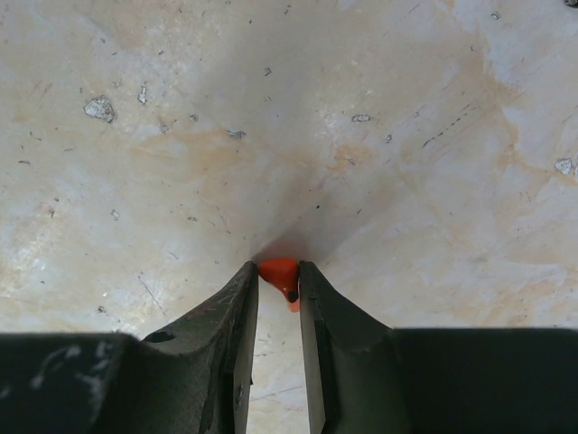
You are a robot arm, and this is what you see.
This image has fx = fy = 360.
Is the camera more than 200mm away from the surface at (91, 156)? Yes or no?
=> No
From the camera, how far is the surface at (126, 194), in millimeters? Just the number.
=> 128
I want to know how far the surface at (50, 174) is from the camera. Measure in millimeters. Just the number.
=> 121
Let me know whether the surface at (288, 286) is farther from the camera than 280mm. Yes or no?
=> No
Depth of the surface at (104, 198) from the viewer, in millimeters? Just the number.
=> 128
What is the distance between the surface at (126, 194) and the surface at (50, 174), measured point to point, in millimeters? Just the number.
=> 26
